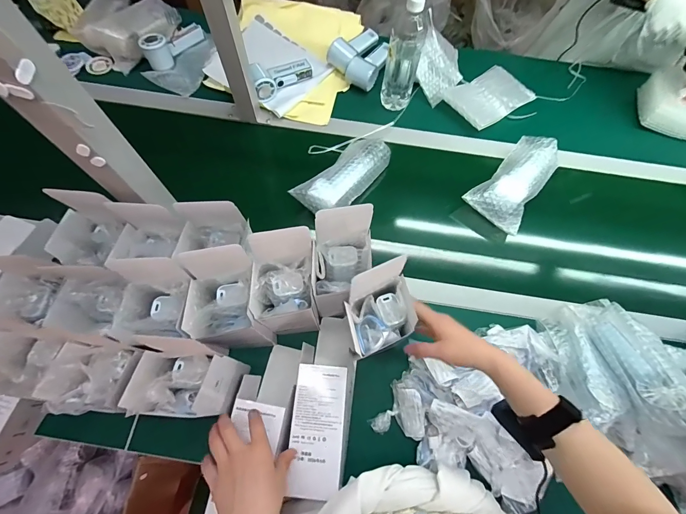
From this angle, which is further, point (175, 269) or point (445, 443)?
point (445, 443)

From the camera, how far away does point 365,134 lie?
72.4cm

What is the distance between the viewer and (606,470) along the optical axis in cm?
32.7

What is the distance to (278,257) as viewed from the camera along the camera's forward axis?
1.352 ft

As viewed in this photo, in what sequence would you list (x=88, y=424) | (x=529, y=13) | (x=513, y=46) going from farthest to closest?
1. (x=529, y=13)
2. (x=513, y=46)
3. (x=88, y=424)

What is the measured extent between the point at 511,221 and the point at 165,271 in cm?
58.2

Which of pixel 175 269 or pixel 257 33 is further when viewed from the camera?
pixel 257 33

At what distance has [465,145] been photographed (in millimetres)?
705

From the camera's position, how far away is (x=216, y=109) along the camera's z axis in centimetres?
73.5

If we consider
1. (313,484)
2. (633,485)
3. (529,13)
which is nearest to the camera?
(633,485)

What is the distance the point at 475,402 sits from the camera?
49.3 centimetres

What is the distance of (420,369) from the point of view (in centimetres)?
52.7

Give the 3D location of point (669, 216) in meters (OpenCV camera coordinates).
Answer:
(1.088, -0.135, 1.091)

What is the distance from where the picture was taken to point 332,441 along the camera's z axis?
44.0 centimetres

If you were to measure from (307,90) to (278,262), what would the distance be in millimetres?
510

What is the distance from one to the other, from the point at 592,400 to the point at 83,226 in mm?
707

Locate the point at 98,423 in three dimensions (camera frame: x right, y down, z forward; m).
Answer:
(-0.359, 0.245, 0.481)

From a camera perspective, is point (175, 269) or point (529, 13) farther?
point (529, 13)

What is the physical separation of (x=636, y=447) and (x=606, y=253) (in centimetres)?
96.8

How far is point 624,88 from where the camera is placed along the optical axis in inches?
31.51

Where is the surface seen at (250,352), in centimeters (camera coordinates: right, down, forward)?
(-15.5, 16.0, 54.5)

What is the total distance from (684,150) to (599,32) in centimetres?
33.8

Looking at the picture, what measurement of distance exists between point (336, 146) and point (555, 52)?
638mm
